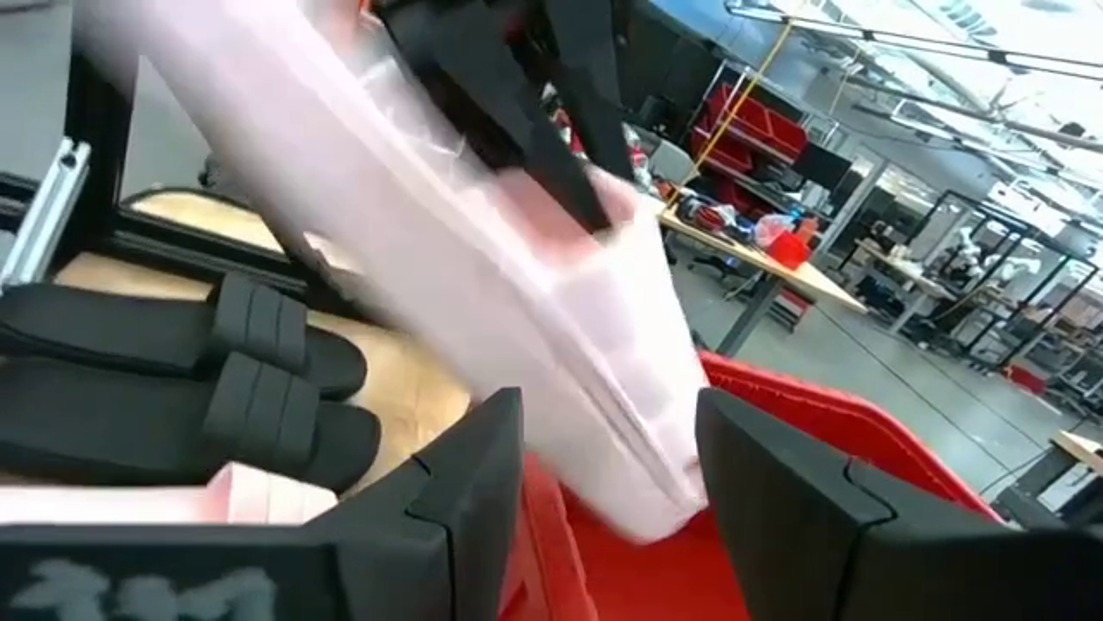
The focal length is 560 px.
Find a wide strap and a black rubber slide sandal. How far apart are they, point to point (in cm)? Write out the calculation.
Wide strap: at (262, 413), depth ~ 39.4 cm
Black rubber slide sandal: at (159, 337), depth ~ 43.1 cm
Gap in the image plane ~ 11.3 cm
Depth gap = 43.1 - 39.4 = 3.7 cm
Straight-line distance = sqrt(gap in the image plane**2 + depth gap**2) = sqrt(11.3**2 + 3.7**2) = 11.9 cm
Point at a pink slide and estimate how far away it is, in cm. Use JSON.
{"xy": [250, 497], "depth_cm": 34.1}
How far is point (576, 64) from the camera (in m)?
0.169
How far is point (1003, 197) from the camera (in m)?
5.057
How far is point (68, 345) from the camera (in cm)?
38.7
